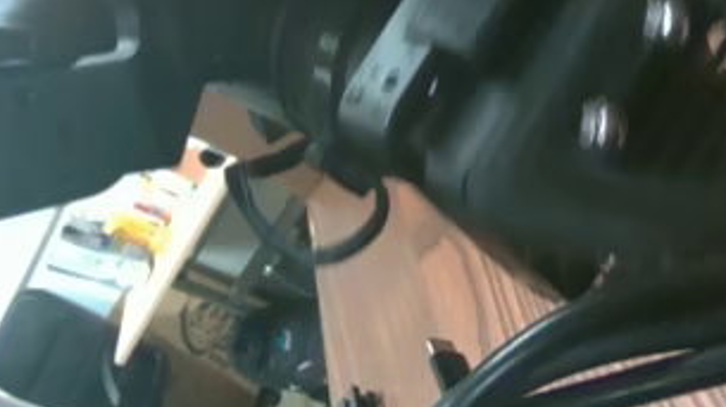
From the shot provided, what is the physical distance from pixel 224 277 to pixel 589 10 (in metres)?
2.449

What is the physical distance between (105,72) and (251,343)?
7.620ft

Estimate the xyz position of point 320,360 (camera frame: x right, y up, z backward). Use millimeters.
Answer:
(-117, -438, -2156)

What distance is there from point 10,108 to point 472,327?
1.167 feet

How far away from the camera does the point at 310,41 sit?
0.178 metres

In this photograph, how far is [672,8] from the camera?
0.401 feet

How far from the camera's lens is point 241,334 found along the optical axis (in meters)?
2.516

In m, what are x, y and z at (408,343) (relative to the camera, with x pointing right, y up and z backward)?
(0.034, -0.103, -0.567)

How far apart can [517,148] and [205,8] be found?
9.7 cm

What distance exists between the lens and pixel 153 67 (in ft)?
0.635

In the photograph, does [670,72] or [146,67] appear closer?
[670,72]

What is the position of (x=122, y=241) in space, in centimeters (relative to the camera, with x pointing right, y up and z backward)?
(-71.5, -11.4, -233.4)

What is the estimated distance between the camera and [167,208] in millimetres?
2279

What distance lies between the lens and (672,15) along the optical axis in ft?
0.401

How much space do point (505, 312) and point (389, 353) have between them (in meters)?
0.139

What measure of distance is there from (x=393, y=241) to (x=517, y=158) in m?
0.544

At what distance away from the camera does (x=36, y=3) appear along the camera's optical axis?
196 millimetres

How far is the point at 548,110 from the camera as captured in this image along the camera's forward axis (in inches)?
4.84

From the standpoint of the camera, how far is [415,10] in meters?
0.139

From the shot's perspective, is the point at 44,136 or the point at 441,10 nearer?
the point at 441,10

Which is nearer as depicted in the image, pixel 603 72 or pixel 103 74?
pixel 603 72
